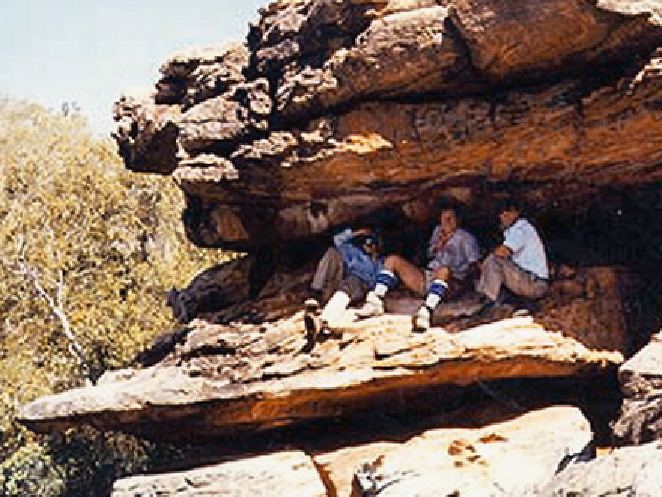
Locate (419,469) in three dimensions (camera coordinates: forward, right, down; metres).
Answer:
(10.06, 1.14, 2.86)

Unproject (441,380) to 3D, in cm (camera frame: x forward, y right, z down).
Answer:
(1059, 151, 180)

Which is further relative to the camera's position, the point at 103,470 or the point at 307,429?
the point at 103,470

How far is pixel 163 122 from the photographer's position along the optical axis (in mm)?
13893

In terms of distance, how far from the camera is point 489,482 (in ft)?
32.2

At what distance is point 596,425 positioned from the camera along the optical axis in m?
11.3

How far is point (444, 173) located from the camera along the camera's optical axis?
11659mm

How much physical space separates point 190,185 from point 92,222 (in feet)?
42.6

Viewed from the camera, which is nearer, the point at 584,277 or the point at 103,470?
the point at 584,277

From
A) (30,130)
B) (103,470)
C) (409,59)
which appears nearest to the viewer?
(409,59)

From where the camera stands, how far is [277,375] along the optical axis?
10762 millimetres

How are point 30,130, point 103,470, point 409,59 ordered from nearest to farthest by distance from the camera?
point 409,59, point 103,470, point 30,130

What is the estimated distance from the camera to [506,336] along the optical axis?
10.5 m

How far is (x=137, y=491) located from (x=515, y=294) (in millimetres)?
5994

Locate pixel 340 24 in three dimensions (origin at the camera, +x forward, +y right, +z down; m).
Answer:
(11.62, 0.15, -3.31)

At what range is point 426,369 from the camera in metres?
10.3

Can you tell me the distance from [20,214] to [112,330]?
5.97 m

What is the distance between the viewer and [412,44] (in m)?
10.6

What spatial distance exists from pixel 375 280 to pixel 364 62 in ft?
10.6

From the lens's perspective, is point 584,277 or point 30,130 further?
point 30,130

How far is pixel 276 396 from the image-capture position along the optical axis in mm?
10572

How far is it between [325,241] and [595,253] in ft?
14.5

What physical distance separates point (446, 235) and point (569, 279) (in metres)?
1.95
